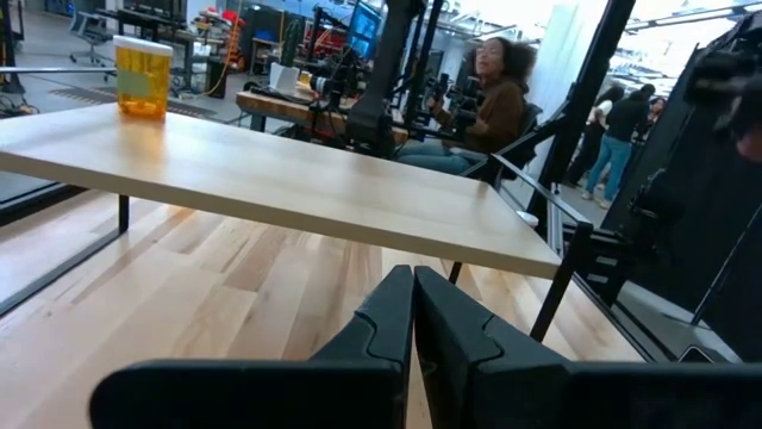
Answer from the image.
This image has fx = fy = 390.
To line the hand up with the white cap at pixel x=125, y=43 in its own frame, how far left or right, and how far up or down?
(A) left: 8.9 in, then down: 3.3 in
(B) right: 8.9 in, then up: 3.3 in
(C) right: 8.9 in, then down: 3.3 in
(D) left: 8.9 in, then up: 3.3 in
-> D
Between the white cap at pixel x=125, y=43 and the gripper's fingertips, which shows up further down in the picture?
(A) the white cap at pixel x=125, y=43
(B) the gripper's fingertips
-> B
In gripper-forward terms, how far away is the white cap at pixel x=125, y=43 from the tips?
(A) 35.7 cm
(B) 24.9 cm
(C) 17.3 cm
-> B
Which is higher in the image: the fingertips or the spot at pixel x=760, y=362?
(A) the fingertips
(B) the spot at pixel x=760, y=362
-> A
